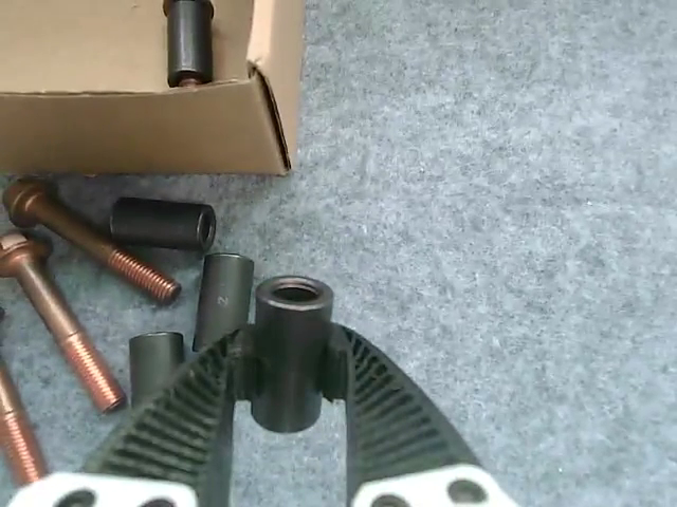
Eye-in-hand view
<question>How much deeper does point (156,38) sit in the image than point (288,116), in mm? Reply in plain English.</question>
<answer>The difference in camera distance, point (156,38) minus point (288,116), is 41 mm.</answer>
<question>distance from point (339,466) to the black sleeve at (287,312), in mm? Reply in plain English.</question>
<answer>Taking depth into account, point (339,466) and the black sleeve at (287,312) are 79 mm apart.</answer>
<question>Guess how far point (339,466) is from the lens. Give it in mm. Reply in plain English.</question>
<answer>Measured from the camera, point (339,466) is 160 mm away.</answer>
<question>Which is farther out, the black sleeve at (287,312) or point (113,364)? Reply in plain English.</question>
<answer>Between the black sleeve at (287,312) and point (113,364), the greater distance from the camera belongs to point (113,364).</answer>
<question>How far back from the lens is point (306,314), in mm? Reply in plain English.</question>
<answer>Along the camera's viewing axis, point (306,314) is 109 mm out.</answer>
<question>How far from the camera would you say point (630,454) is, in mm? Reply in plain English.</question>
<answer>Relative to the camera, point (630,454) sits at a depth of 159 mm.</answer>
<question>Where along the depth axis is point (661,293), counting from the camera, in mm? Reply in plain English.</question>
<answer>The distance from the camera to point (661,293) is 174 mm.</answer>
<question>Kindly provide the distance between point (661,293) and point (630,454). Give it in mm. Reply in plain English.</question>
<answer>The 3D distance between point (661,293) and point (630,454) comes to 58 mm.</answer>
